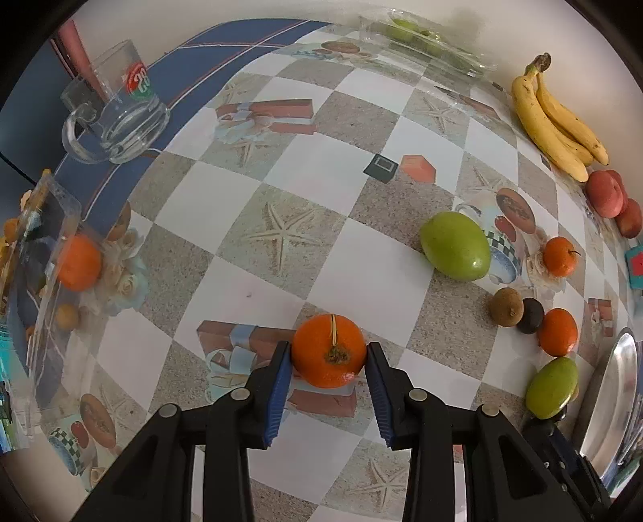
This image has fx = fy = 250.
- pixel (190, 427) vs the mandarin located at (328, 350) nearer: Pixel (190, 427).
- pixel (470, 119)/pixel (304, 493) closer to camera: Pixel (304, 493).
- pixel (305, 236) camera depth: 15 cm.
